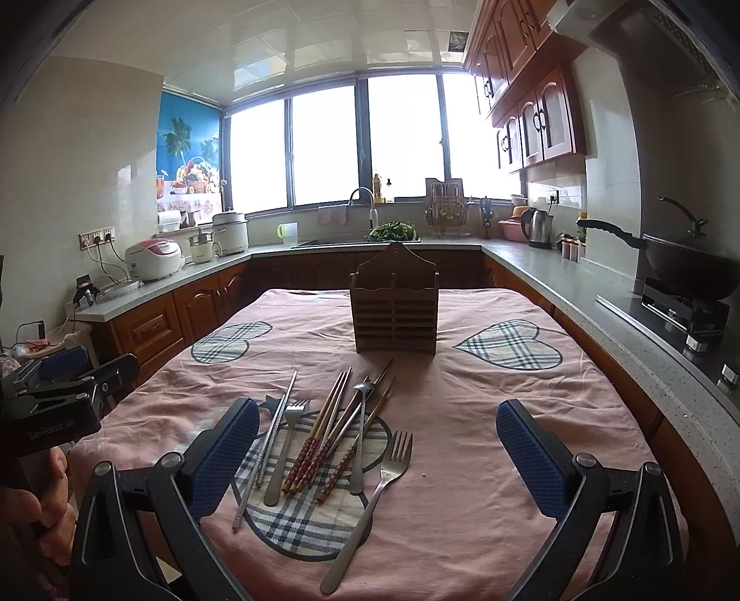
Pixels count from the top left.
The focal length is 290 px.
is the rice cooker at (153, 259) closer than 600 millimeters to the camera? no
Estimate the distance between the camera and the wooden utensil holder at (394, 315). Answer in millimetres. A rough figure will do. 474
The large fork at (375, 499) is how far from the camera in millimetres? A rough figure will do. 222
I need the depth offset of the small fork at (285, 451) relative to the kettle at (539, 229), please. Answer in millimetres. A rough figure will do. -1111
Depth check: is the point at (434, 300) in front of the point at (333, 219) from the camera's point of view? yes
